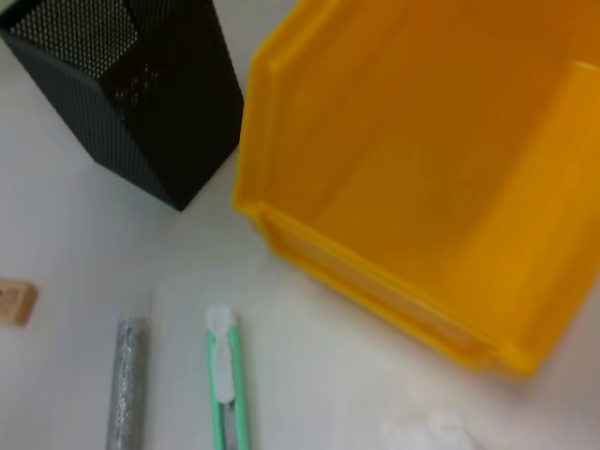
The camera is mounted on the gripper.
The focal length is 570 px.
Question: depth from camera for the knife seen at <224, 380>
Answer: Along the camera's viewing axis, the knife seen at <224, 380> is 26.5 centimetres out.

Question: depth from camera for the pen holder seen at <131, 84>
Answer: Along the camera's viewing axis, the pen holder seen at <131, 84> is 25.4 centimetres out.

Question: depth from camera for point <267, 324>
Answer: Along the camera's viewing axis, point <267, 324> is 28.8 centimetres out.

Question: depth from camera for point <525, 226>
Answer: Along the camera's viewing axis, point <525, 226> is 29.9 centimetres out.

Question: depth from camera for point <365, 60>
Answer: Along the camera's viewing axis, point <365, 60> is 28.4 centimetres out.

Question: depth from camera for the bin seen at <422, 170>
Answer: Along the camera's viewing axis, the bin seen at <422, 170> is 32.1 centimetres out.

